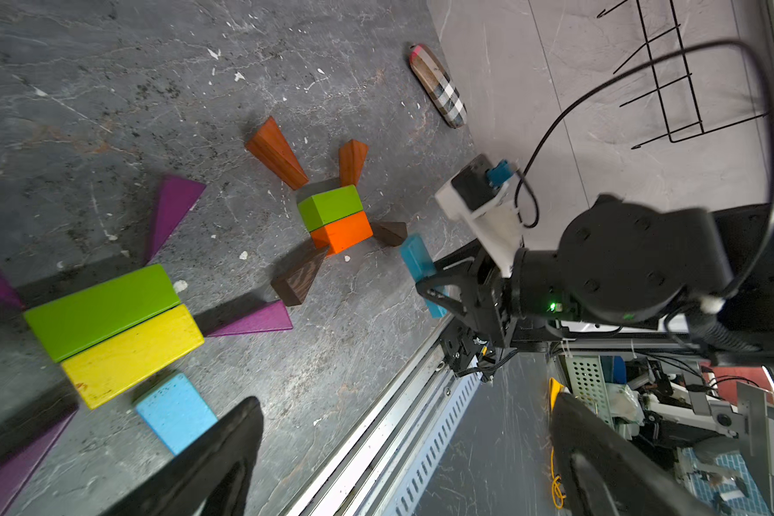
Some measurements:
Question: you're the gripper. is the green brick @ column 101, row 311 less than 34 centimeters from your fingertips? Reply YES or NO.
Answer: YES

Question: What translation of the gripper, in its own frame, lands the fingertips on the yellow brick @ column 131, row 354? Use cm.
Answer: left by 16.4 / down by 4.3 / forward by 6.6

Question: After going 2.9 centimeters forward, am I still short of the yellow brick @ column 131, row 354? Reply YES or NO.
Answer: YES

